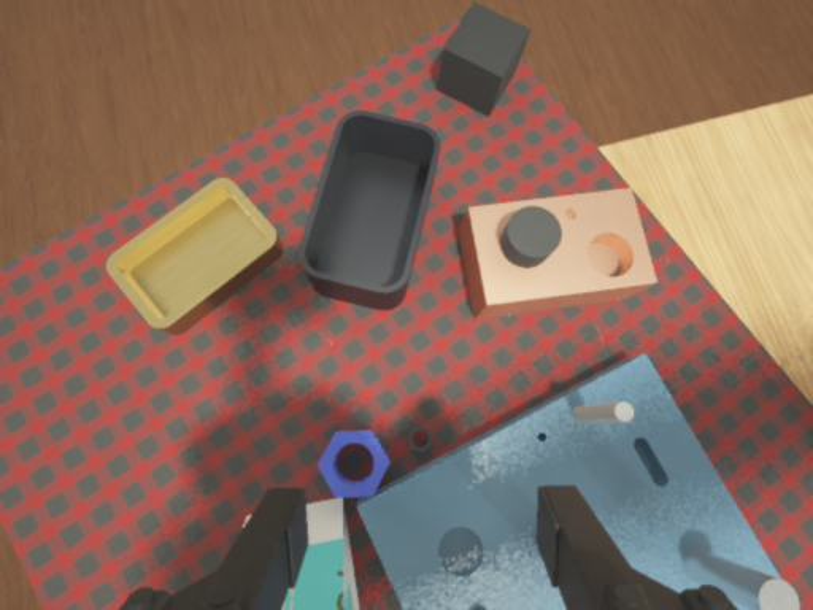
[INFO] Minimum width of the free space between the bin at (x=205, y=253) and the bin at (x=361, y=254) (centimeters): 1.9
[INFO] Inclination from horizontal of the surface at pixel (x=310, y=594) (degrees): 60
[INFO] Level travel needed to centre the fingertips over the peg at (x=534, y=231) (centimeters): 13.4
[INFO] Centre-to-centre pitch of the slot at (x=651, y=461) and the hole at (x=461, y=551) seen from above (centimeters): 10.7
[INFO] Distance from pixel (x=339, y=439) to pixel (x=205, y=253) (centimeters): 13.3
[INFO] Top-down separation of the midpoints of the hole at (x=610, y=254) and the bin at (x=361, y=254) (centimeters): 13.1
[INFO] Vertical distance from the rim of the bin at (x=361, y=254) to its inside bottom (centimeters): 3.8
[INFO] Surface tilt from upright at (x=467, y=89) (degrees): 0
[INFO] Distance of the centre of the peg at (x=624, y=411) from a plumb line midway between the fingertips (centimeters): 9.6
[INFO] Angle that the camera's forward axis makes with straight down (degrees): 14
